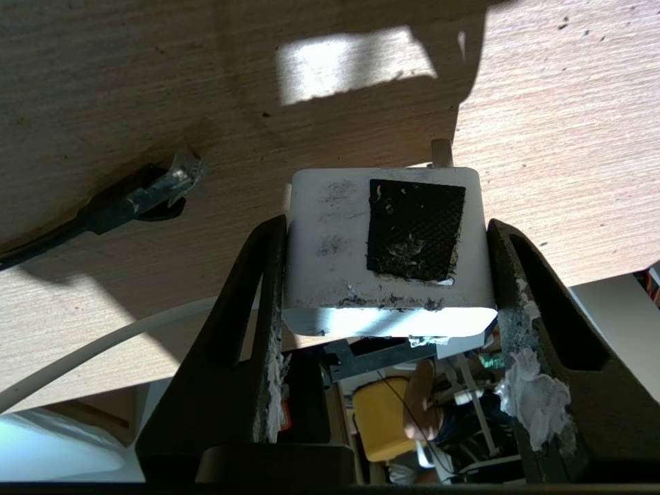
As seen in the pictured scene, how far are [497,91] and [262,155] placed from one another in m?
0.089

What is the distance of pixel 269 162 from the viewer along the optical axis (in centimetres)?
17.3

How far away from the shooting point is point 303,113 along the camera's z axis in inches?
6.18

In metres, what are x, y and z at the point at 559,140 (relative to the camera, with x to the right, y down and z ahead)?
(0.094, -0.044, 0.181)

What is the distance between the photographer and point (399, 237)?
111 mm

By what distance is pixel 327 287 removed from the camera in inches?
4.31

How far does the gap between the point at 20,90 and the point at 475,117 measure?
0.491 ft

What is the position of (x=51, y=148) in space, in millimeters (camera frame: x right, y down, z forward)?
(-93, -33, 154)

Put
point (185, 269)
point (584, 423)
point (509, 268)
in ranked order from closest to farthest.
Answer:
point (584, 423) < point (509, 268) < point (185, 269)

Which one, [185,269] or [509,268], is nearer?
[509,268]

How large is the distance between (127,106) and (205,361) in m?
0.101

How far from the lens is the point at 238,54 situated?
13.9 cm

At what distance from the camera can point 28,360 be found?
246 millimetres

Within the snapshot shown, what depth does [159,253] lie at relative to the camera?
0.666ft

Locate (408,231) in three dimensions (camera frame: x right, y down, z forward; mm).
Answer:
(20, -4, 112)

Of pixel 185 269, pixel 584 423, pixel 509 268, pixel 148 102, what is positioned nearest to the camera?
pixel 584 423

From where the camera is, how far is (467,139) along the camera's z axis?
0.176 metres

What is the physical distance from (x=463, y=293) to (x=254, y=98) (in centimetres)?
9.4

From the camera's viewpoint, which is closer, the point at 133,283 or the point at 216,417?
the point at 216,417

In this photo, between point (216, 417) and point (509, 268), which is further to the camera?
point (509, 268)

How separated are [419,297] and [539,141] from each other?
11.2 cm

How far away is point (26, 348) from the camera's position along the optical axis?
0.779 ft

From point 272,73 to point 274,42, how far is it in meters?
0.010
